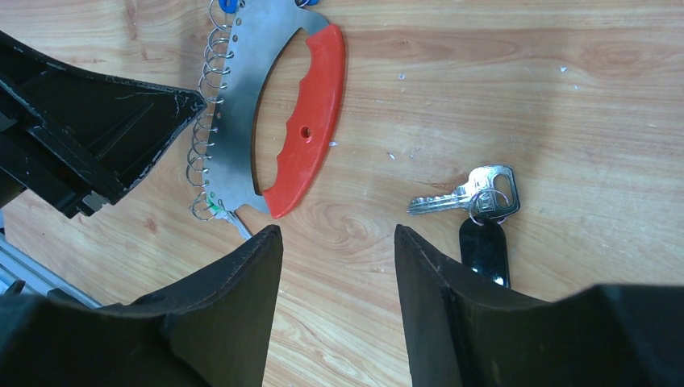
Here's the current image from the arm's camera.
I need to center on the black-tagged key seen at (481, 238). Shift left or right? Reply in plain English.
The side of the gripper that the black-tagged key seen at (481, 238) is on is the right.

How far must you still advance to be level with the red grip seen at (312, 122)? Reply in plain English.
The approach-axis offset between the TCP and the red grip seen at (312, 122) is 7.3 centimeters.

